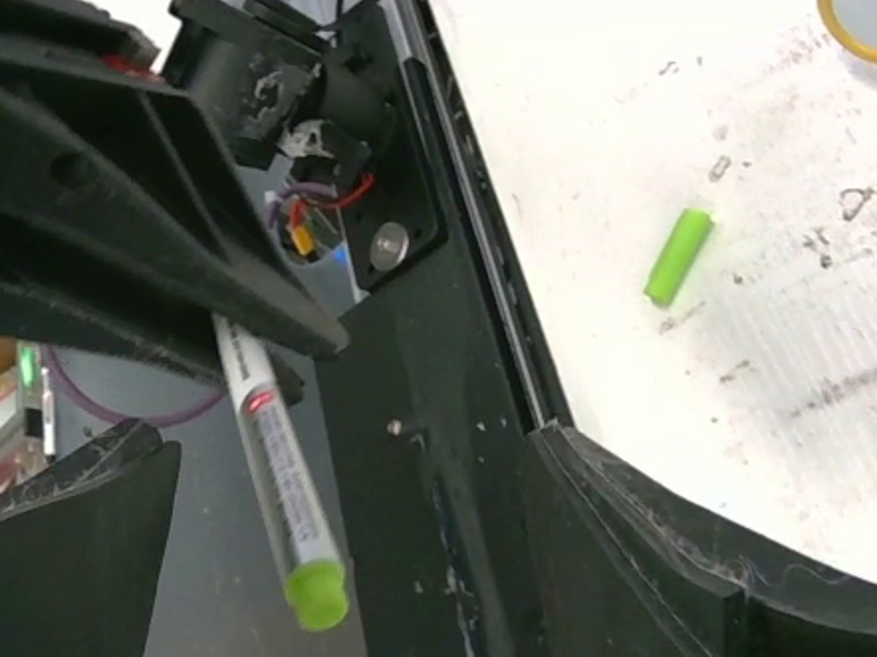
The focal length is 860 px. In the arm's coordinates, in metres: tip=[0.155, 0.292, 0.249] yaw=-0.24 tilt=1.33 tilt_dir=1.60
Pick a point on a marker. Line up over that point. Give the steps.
Marker: pixel (296, 521)
Going straight down, the gripper lands at: (854, 537)
Gap right in the picture ~ -0.015 m
Gap up in the picture ~ -0.013 m
Picture right, in the arm's axes = (cos(yaw), sin(yaw)) = (cos(-0.24), sin(-0.24)) = (0.971, -0.238)
Picture up, in the arm's axes = (-sin(yaw), cos(yaw)) = (0.238, 0.971)
Move = gap right * picture right + gap up * picture up = -0.015 * (0.971, -0.238) + (-0.013) * (0.238, 0.971) = (-0.018, -0.009) m
Target = tip + move = (0.155, 0.292) + (-0.018, -0.009) = (0.137, 0.283) m
Length of the move = sqrt((-0.018)**2 + (-0.009)**2) = 0.02012 m
Lined up before moving (within 0.02 m)? 0.02012 >= 0.02, so no
